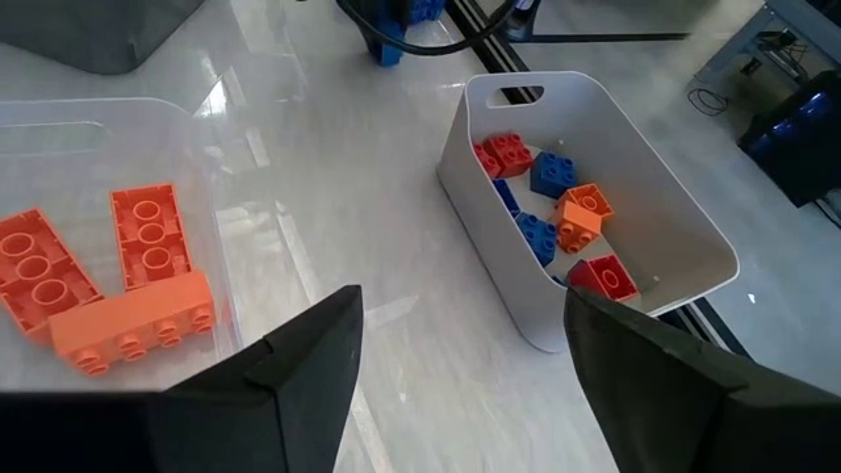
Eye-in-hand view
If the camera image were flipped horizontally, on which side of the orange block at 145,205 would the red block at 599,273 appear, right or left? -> Left.
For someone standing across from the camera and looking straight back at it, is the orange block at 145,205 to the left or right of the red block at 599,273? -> Right.
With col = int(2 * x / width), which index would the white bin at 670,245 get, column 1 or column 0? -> Column 1.
